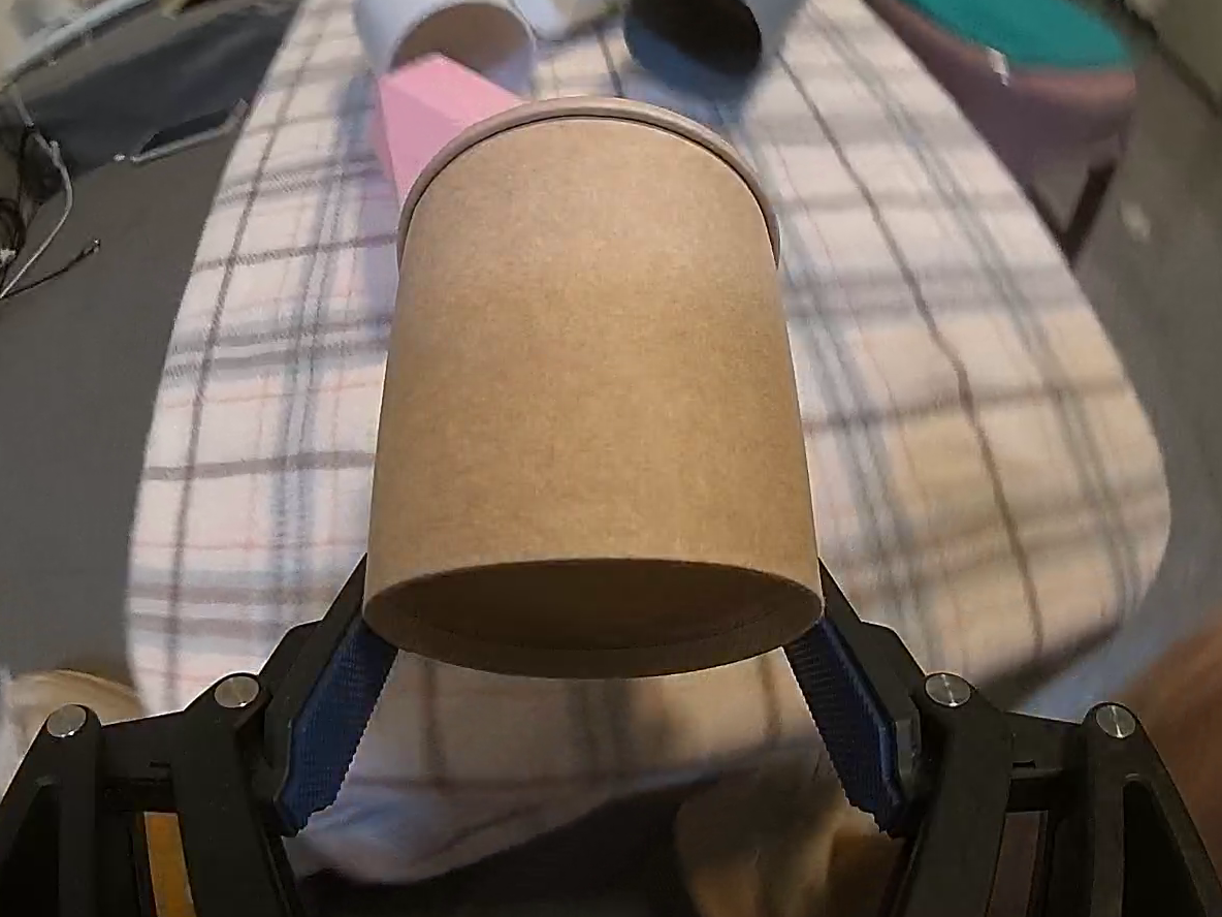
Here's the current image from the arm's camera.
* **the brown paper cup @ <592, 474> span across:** 64 mm
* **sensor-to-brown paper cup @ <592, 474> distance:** 75 mm
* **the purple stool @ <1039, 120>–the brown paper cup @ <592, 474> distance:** 576 mm
